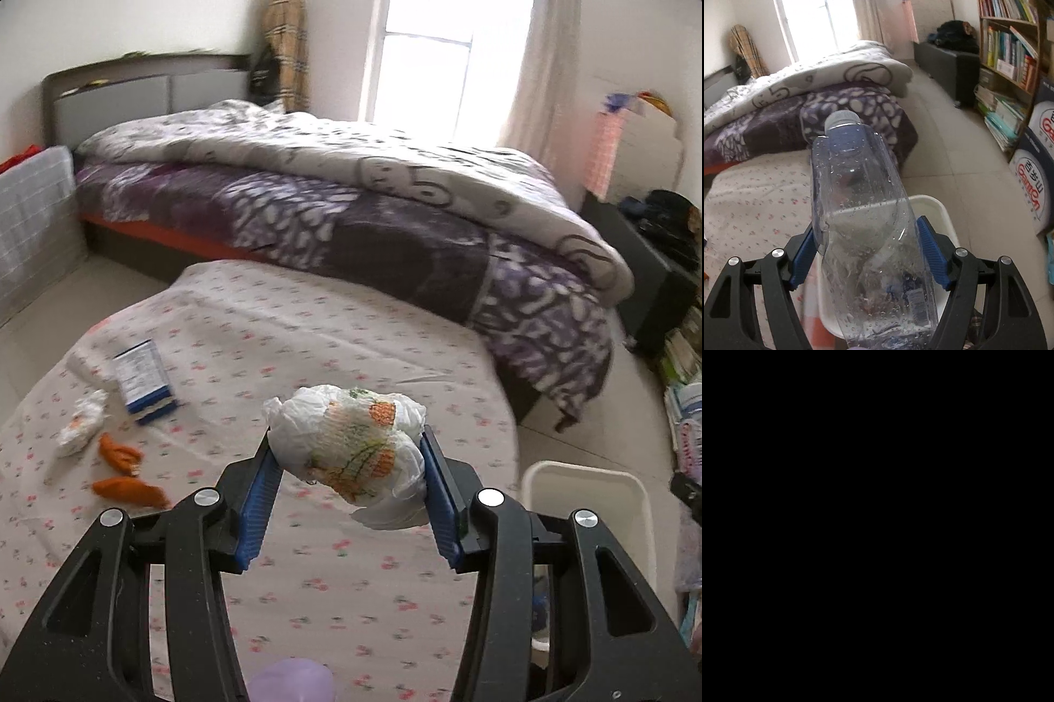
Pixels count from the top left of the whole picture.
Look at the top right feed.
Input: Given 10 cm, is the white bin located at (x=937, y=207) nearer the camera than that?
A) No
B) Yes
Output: A
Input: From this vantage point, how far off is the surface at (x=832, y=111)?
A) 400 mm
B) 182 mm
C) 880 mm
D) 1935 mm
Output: A
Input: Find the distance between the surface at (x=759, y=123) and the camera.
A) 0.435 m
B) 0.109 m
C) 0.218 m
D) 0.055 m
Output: A
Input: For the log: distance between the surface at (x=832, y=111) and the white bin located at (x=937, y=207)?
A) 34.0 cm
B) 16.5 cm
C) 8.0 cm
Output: A
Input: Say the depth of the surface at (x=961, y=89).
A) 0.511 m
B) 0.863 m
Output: B
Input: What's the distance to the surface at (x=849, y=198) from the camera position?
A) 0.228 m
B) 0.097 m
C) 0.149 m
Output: B
